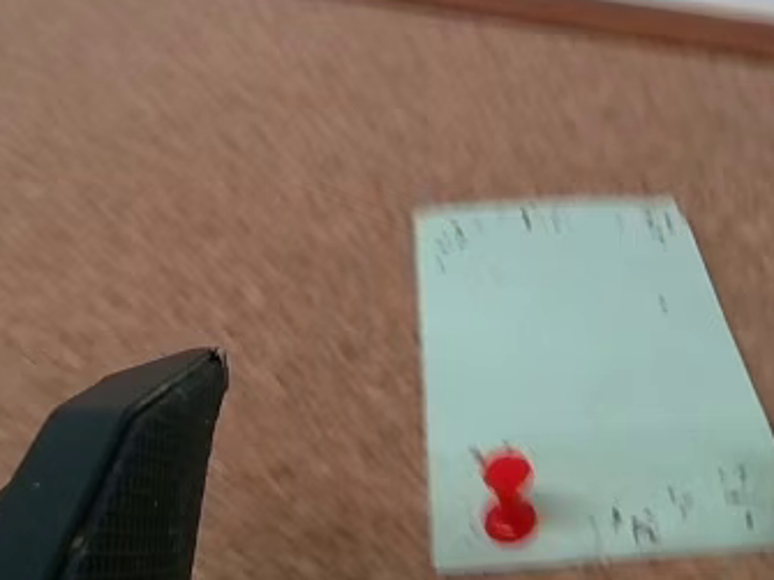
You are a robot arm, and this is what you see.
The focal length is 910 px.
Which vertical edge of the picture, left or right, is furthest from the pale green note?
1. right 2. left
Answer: 2.
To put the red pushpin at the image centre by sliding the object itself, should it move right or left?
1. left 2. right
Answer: 1.
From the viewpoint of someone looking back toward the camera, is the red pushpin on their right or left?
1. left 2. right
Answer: 1.
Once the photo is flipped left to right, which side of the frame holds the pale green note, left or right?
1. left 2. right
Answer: 1.
